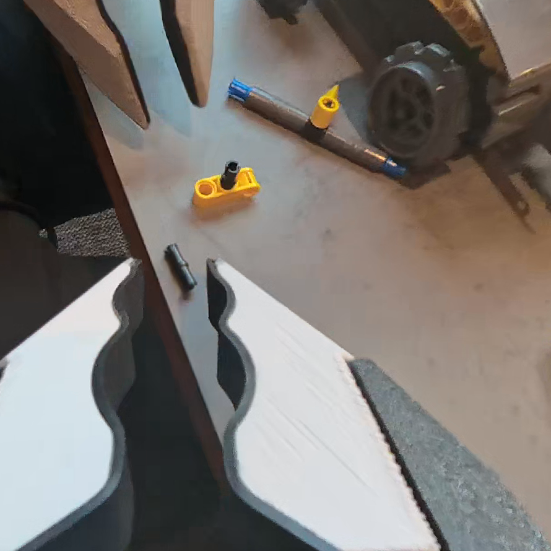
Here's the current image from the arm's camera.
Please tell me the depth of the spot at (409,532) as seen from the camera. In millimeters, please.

68

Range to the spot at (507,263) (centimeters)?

20.2

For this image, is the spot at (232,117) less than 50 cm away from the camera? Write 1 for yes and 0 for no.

1

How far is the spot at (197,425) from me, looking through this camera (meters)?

0.154

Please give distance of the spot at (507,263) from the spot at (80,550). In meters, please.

0.182

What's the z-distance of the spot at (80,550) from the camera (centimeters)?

6.1

